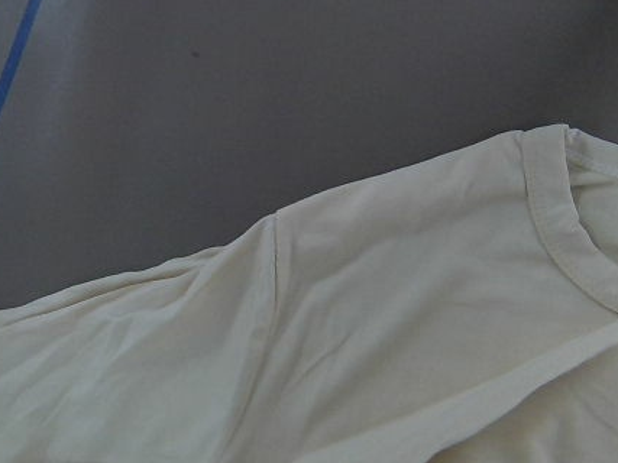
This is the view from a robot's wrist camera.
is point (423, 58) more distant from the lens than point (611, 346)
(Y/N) Y
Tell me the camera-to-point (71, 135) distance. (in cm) about 37.2cm
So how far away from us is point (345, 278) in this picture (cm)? about 31.7cm
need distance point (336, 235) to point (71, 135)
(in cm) about 16.6cm
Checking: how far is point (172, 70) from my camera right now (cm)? about 37.4cm
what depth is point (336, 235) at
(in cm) about 32.4cm
